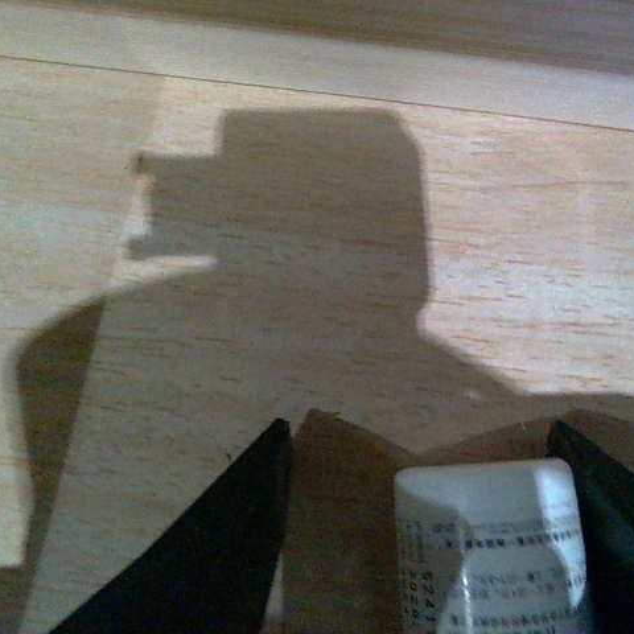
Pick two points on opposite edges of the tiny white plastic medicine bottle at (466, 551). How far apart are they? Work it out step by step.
True span ≈ 2.9 cm
Opposite edges: (398, 555), (584, 545)
Apparent span = sqrt((584 - 398)^2 + (555 - 545)^2) = 186 px
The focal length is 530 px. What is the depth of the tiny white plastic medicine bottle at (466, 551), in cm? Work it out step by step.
Distance from the camera = focal length * true span / apparent span = 530 * 2.9 / 186 = 8.3 cm
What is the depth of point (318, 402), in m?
0.106
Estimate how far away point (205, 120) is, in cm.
12.2
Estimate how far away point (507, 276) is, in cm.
11.4
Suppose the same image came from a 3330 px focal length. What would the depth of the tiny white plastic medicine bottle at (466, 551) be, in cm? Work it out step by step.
Distance from the camera = focal length * true span / apparent span = 3330 * 2.9 / 186 = 51.9 cm
